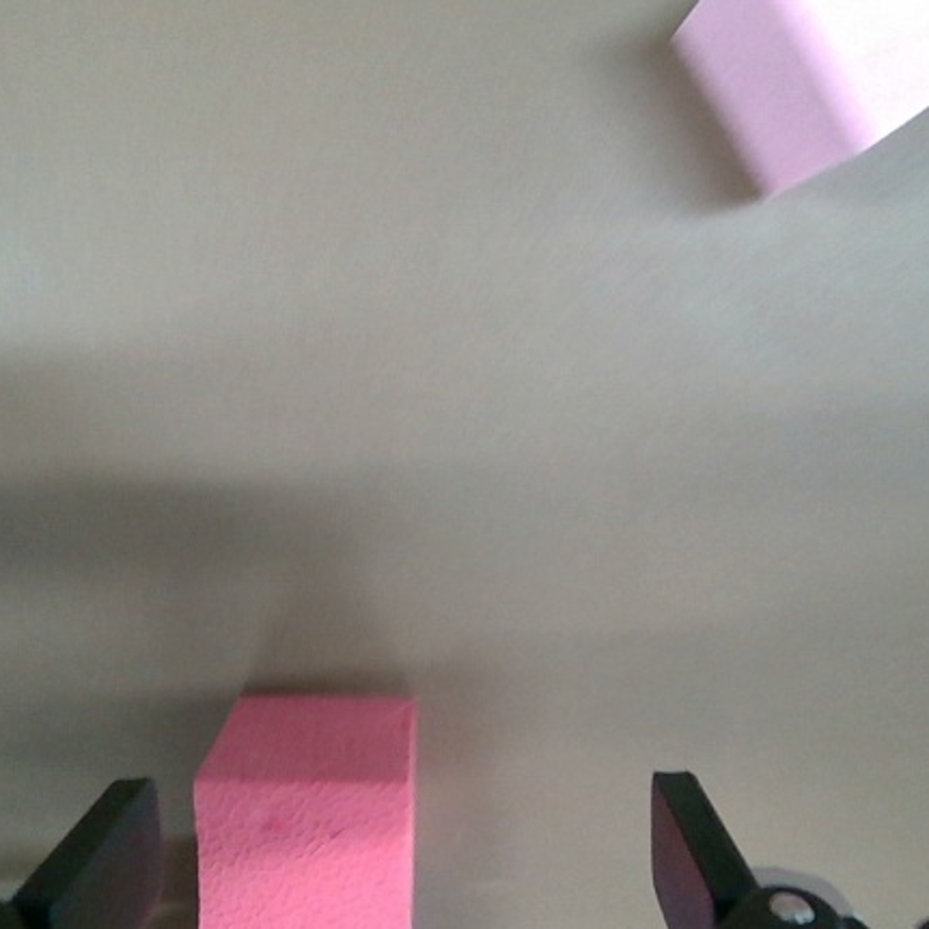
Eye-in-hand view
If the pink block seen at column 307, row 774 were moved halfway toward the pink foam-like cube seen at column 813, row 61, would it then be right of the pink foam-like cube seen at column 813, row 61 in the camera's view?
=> No
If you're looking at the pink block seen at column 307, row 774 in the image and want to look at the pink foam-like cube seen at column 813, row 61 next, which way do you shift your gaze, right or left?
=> Right
